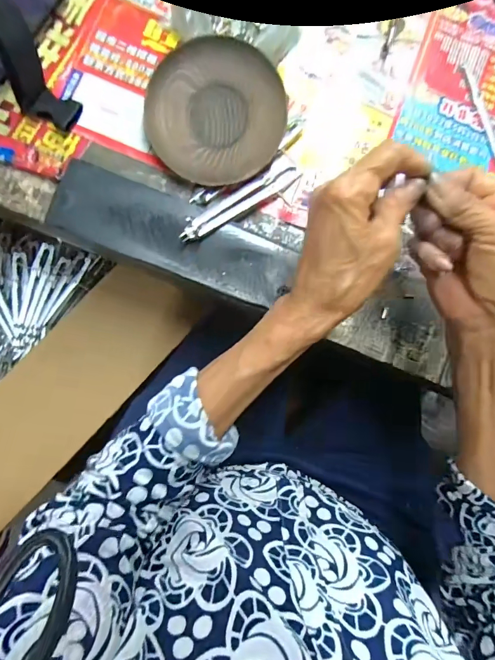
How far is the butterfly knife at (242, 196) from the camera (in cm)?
31.3
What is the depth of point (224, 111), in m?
0.310
